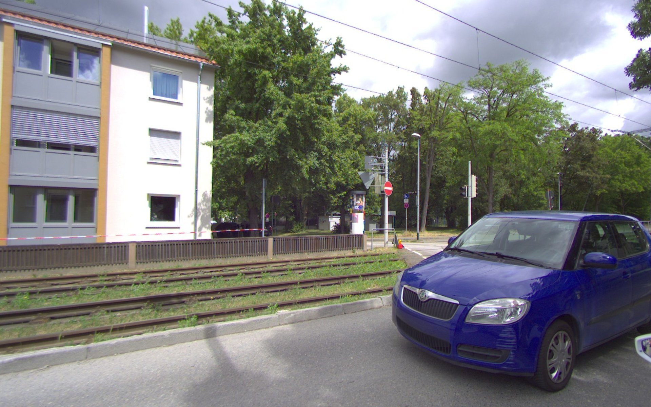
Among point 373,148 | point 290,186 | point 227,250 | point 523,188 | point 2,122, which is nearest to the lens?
point 227,250

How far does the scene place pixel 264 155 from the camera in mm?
14470

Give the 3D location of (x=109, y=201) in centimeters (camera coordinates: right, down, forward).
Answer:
(-880, -17, 1341)

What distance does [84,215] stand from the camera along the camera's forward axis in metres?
14.0

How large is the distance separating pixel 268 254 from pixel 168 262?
9.97 ft

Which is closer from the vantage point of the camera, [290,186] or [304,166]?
[304,166]

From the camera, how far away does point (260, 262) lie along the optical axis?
10.1 meters

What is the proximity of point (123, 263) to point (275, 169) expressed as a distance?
8.04 metres

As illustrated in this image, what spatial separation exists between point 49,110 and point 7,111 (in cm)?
115

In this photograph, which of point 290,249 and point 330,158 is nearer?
point 290,249

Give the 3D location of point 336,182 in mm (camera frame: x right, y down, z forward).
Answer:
(761, -2110, 31053)

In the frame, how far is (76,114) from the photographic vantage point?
41.1ft

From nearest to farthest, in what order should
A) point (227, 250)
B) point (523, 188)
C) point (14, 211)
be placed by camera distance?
point (227, 250) → point (14, 211) → point (523, 188)

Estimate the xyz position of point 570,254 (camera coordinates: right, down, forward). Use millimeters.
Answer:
(2855, 554, 3930)

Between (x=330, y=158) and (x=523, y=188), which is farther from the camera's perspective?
(x=523, y=188)

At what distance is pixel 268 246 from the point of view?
36.6 ft

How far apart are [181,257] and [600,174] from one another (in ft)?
146

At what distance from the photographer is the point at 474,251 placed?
3836 millimetres

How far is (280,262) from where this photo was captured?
409 inches

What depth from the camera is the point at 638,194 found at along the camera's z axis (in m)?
57.0

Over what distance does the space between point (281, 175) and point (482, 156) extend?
2285 centimetres

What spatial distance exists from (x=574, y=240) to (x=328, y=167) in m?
13.5

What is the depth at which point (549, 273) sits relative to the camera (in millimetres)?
3079
